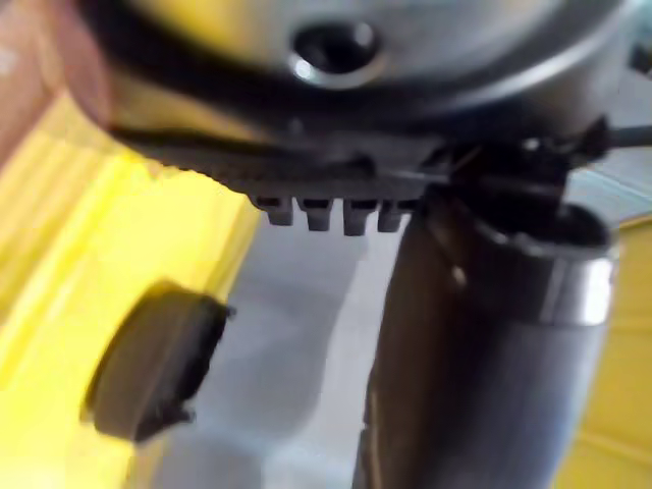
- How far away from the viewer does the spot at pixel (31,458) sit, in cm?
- 16.4 centimetres, roughly.
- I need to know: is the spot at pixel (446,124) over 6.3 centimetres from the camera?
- No
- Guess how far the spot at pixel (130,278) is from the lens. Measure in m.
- It's 0.216 metres away.
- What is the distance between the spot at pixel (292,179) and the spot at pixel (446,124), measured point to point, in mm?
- Best guess: 30 millimetres.
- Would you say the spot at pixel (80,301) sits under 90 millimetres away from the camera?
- No
